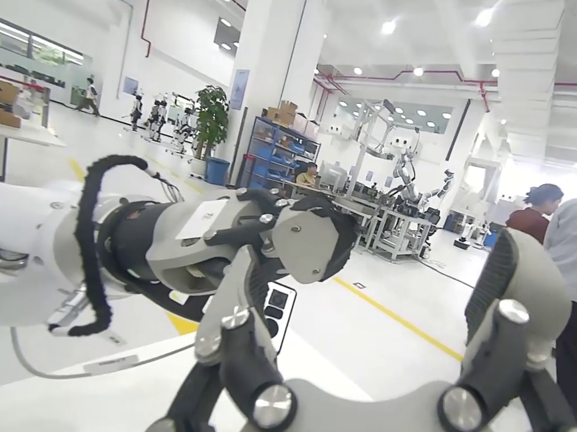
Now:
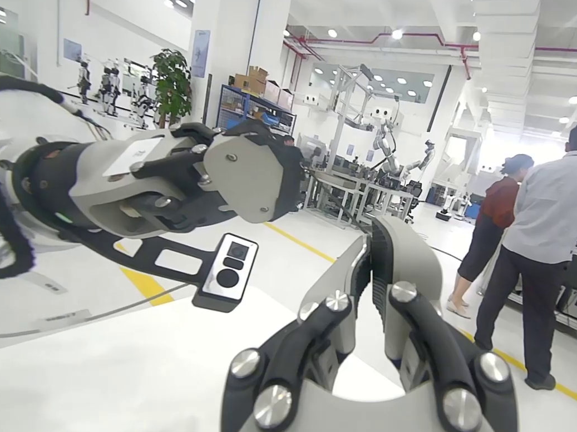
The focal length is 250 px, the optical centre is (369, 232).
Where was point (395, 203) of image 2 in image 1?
[413, 229]
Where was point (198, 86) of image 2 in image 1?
[235, 117]
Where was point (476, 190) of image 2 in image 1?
[496, 219]
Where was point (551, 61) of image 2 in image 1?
[572, 95]
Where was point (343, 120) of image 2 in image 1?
[364, 149]
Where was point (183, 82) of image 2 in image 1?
[221, 114]
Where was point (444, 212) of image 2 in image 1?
[462, 240]
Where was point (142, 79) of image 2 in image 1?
[186, 110]
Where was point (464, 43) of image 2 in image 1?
[483, 79]
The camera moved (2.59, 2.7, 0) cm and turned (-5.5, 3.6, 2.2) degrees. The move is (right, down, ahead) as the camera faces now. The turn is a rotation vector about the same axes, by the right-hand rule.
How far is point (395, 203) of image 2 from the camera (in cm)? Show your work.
Match in image 1: (413, 229)
Lens distortion: small
With the camera's turn undone = (413, 229) rotated by (5.5, -3.6, -2.2) degrees = (397, 204)
Disparity in x = 397 - 395 = 2 px, too small to triangulate
Estimated depth ≈ 446.2 cm
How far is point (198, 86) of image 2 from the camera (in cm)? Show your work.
Match in image 1: (235, 117)
Lens distortion: small
With the camera's turn undone = (235, 117) rotated by (5.5, -3.6, -2.2) degrees = (201, 87)
Disparity in x = 201 - 198 = 3 px, too small to triangulate
Estimated depth ≈ 453.1 cm
